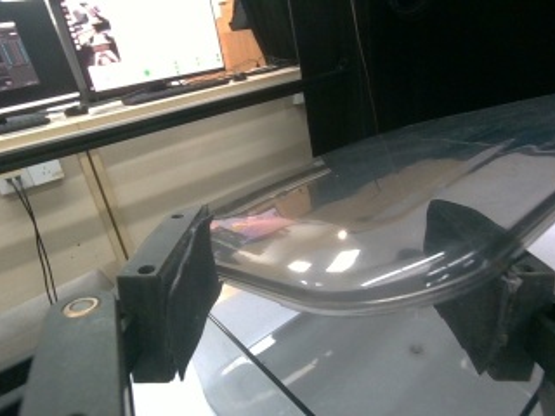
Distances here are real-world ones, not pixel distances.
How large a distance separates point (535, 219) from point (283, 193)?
0.136 metres

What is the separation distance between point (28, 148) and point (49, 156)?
0.137ft

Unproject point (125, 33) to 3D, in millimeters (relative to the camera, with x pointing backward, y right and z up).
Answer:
(-1473, -594, 683)

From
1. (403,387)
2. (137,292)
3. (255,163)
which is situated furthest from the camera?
(255,163)

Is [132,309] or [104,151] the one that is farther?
[104,151]

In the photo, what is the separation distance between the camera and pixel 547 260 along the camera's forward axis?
0.284m

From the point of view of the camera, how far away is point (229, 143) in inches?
60.54

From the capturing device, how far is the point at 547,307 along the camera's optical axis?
0.066 meters

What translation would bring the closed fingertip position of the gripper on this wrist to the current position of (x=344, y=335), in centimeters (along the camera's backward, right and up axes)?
(-13.7, 3.4, -7.8)

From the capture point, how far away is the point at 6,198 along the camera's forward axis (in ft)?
3.574

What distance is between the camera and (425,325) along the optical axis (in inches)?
9.72

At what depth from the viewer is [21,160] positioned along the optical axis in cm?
80.5

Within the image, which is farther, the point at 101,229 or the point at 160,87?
the point at 160,87

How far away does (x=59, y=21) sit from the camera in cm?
134.8

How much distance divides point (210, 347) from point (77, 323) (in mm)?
211

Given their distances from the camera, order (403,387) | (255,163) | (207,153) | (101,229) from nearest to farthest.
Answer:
(403,387) < (101,229) < (207,153) < (255,163)

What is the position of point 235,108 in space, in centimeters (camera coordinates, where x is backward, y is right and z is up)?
(-108.9, -12.2, 28.8)

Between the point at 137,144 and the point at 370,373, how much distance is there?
126.3cm

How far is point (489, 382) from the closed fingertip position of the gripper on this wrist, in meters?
0.161

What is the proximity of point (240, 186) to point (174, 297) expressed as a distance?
156.3cm

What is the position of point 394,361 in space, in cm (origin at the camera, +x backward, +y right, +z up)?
(-22.4, 7.0, -9.2)

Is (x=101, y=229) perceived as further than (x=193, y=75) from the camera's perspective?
No

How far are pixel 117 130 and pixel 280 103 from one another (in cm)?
87.0

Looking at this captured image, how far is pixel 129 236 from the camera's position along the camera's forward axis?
1379 millimetres

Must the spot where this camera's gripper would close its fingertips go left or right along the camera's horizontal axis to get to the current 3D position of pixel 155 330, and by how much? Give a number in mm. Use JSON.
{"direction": "left", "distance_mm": 34}

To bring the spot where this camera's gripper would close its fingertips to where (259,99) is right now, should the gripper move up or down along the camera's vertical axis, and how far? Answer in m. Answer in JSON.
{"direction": "up", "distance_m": 0.336}

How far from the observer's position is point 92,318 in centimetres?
6.6
